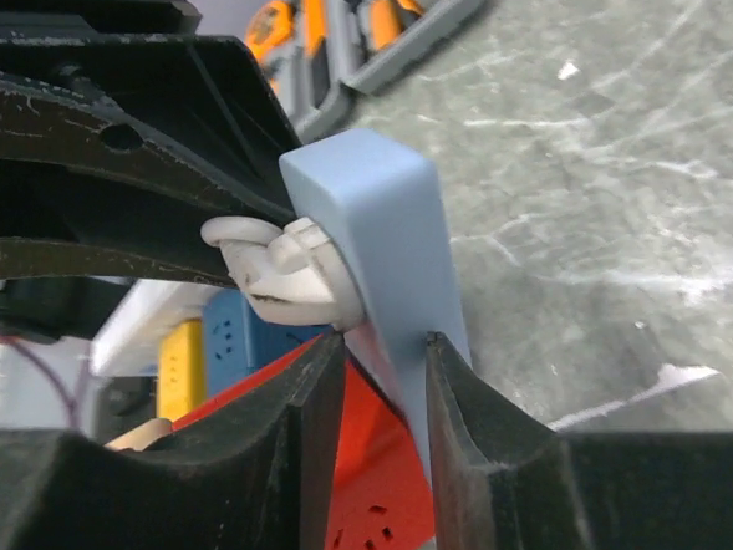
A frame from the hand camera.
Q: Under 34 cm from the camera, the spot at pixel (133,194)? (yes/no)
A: yes
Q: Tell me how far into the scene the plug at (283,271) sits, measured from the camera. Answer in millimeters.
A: I'd estimate 143 mm.
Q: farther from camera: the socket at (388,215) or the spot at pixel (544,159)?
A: The spot at pixel (544,159), I'd say.
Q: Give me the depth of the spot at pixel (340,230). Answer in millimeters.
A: The spot at pixel (340,230) sits about 130 mm away.
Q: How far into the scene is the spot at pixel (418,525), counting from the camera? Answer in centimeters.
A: That's 17.2 cm.
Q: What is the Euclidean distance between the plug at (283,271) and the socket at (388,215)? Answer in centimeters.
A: Straight line: 3.4 cm.
